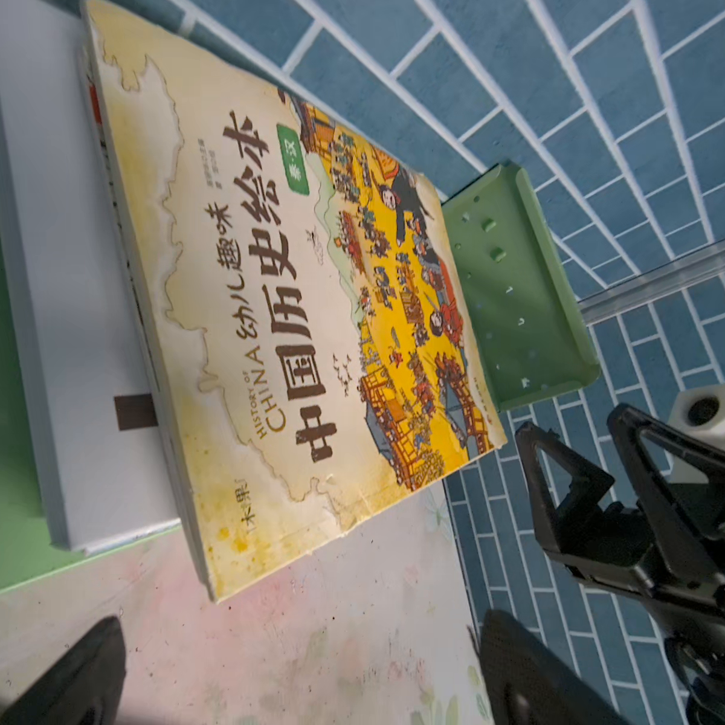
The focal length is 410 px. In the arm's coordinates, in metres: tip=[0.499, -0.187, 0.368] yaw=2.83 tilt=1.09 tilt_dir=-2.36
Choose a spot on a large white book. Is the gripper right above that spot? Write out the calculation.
Large white book: at (64, 282)
Spot straight below the gripper: (27, 600)
Offset right in the image ≈ -0.060 m (measured parallel to the ground, though from here the point appears right of the landing spot)
Offset up in the image ≈ 0.087 m
Image right, in the arm's axes = (cos(yaw), sin(yaw)) = (cos(2.83), sin(2.83)) = (-0.952, 0.307)
Image up, in the arm's axes = (-sin(yaw), cos(yaw)) = (-0.307, -0.952)
Move = offset right · image right + offset up · image up = -0.060 · (-0.952, 0.307) + 0.087 · (-0.307, -0.952) = (0.030, -0.101) m
New position = tip + move = (0.499, -0.187) + (0.030, -0.101) = (0.529, -0.288) m
Distance to move = √(0.030² + (-0.101)²) = 0.105 m
Lined up (within 0.02 m)? 0.105 ≥ 0.02, so no
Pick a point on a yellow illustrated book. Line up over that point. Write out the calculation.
Yellow illustrated book: at (290, 313)
Spot straight below the gripper: (27, 600)
Offset right in the image ≈ 0.019 m
Offset up in the image ≈ 0.105 m
Image right, in the arm's axes = (cos(yaw), sin(yaw)) = (cos(2.83), sin(2.83)) = (-0.952, 0.307)
Image up, in the arm's axes = (-sin(yaw), cos(yaw)) = (-0.307, -0.952)
Move = offset right · image right + offset up · image up = 0.019 · (-0.952, 0.307) + 0.105 · (-0.307, -0.952) = (-0.050, -0.094) m
New position = tip + move = (0.499, -0.187) + (-0.050, -0.094) = (0.449, -0.281) m
Distance to move = √((-0.050)² + (-0.094)²) = 0.106 m
Lined up before the move (within 0.02 m)? 0.106 ≥ 0.02, so no
